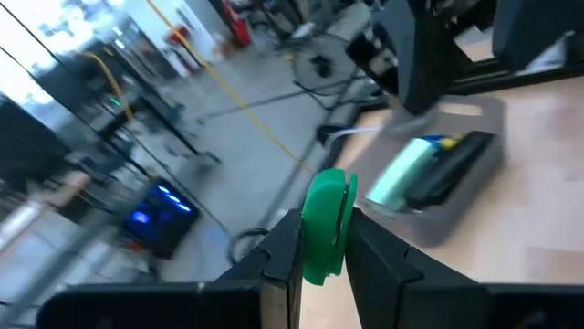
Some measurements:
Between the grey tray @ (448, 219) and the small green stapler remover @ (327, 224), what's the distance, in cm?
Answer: 30.1 centimetres
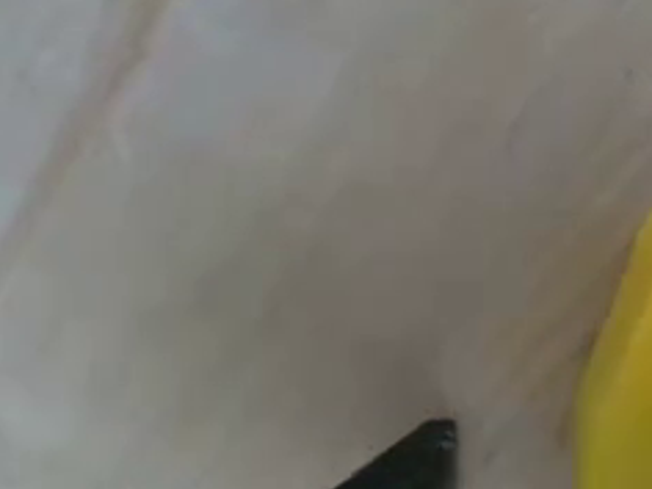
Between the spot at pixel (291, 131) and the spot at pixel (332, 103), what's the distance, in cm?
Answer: 0.6 centimetres
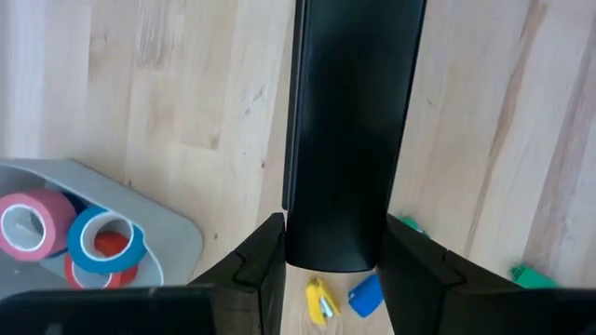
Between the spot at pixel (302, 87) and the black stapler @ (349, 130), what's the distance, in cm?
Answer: 1.7 centimetres
